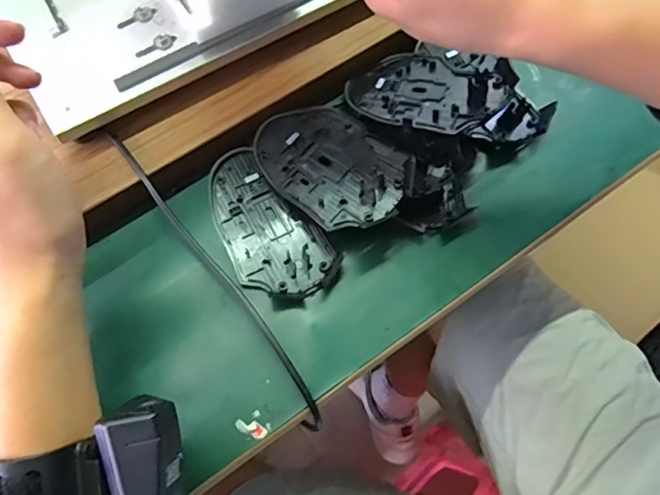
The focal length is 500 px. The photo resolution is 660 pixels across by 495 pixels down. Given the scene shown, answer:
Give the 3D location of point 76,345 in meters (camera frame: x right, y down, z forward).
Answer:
(-0.126, 0.048, 0.240)

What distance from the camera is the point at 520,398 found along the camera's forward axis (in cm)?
45.9

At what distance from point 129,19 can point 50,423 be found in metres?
0.266

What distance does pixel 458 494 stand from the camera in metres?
0.761

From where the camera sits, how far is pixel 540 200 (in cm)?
37.4

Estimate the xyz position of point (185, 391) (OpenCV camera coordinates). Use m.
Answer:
(-0.089, 0.089, 0.301)

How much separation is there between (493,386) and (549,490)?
96 millimetres

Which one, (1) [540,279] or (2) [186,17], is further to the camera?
(1) [540,279]

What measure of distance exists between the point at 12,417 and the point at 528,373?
0.400 metres

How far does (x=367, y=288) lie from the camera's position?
0.334 m

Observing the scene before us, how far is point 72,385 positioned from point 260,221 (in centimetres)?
15.9

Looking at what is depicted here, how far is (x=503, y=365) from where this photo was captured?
46.7 cm

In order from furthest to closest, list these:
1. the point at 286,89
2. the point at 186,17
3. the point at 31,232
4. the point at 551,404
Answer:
the point at 551,404
the point at 286,89
the point at 186,17
the point at 31,232

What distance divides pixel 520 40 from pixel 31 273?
263 mm

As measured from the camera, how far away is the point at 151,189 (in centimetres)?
32.6

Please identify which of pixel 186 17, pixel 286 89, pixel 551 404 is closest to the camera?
pixel 186 17

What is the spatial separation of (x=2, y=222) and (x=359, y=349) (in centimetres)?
20.8

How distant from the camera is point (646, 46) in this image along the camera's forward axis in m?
0.256

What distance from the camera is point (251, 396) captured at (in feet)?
0.995

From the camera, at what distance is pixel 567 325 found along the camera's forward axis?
17.86 inches

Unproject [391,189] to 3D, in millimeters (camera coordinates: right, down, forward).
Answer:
(39, -38, 338)

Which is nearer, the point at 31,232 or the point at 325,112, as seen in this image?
the point at 31,232

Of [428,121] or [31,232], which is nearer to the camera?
[31,232]
